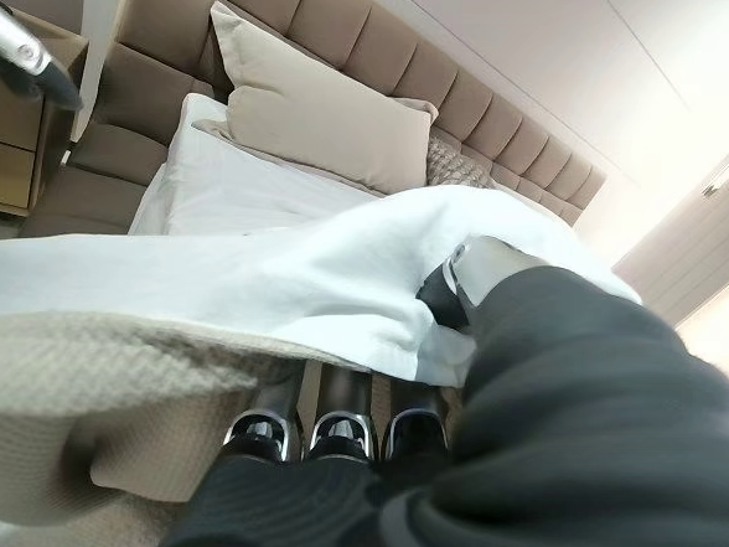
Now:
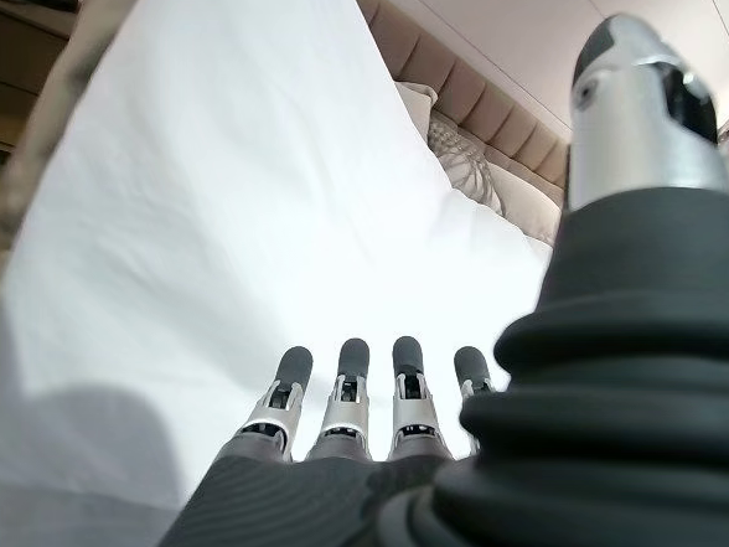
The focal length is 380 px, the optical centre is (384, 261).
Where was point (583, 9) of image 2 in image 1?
[601, 10]
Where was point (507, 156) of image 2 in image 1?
[516, 174]
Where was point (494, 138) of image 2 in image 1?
[501, 154]
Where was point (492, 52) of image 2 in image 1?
[500, 60]
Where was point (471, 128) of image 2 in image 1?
[476, 144]
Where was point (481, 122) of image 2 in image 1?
[488, 137]
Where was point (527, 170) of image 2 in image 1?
[538, 189]
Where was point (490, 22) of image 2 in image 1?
[497, 27]
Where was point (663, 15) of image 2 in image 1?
[690, 16]
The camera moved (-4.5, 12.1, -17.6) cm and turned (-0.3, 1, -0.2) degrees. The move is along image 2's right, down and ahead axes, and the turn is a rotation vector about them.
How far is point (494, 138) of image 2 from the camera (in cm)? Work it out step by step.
Same point in image 1: (501, 154)
Lens distortion: small
With the camera's turn undone = (501, 154) rotated by (0.3, -1, 0.2) degrees = (494, 153)
Disparity in y = 153 - 138 = 15 px
Pixels from centre = 153 - 261 = -108 px
Depth = (focal length · move down - pixels from centre · move ahead) / disparity = (380 · 12.1 - (-108) · (-17.6)) / 15 = (4598 - 1900.8) / 15 = 2697.2 / 15 = 179.8 cm
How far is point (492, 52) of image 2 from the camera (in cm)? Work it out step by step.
Same point in image 1: (500, 60)
Lens distortion: small
With the camera's turn undone = (500, 60) rotated by (0.3, -1, 0.2) degrees = (494, 59)
Disparity in y = 59 - 52 = 7 px, too small to triangulate
Depth ≈ 172.0 cm
